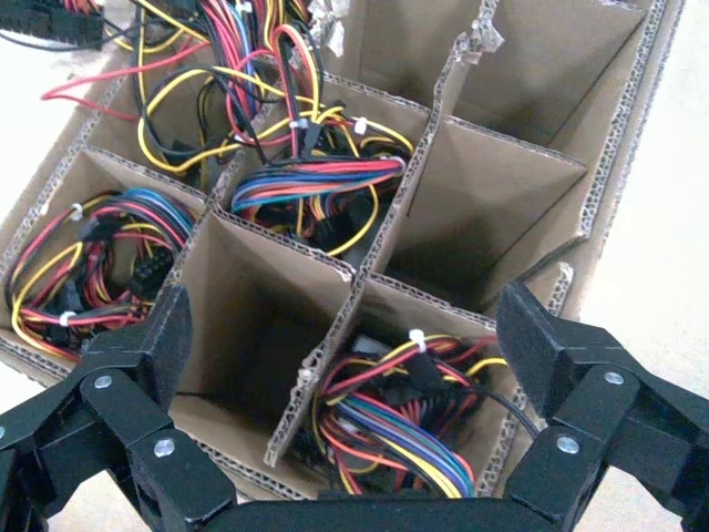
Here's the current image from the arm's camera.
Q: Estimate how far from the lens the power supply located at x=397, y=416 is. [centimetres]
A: Depth: 20.0 cm.
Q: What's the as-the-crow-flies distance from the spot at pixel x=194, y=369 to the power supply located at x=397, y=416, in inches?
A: It's about 5.6 in.
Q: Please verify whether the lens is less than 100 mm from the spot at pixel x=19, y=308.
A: No.
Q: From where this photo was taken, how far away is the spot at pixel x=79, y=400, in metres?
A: Somewhere near 0.101 m.
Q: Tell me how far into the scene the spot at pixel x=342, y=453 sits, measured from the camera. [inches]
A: Roughly 8.7 in.
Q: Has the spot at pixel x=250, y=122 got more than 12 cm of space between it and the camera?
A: Yes.
